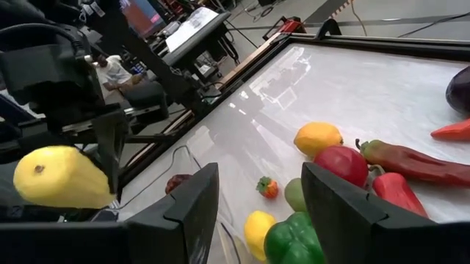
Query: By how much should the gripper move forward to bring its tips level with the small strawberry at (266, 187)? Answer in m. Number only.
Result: 0.24
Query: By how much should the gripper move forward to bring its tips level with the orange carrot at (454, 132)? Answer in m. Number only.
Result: 0.18
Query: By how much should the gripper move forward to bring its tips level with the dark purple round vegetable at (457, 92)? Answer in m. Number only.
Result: 0.19
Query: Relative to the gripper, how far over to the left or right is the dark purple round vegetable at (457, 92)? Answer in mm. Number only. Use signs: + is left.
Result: -257
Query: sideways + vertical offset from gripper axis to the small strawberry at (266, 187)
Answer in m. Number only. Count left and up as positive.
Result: -0.04, -0.16
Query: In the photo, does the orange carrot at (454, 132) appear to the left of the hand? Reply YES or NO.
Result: NO
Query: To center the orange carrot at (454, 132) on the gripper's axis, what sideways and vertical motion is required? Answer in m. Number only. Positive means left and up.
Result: -0.25, -0.04
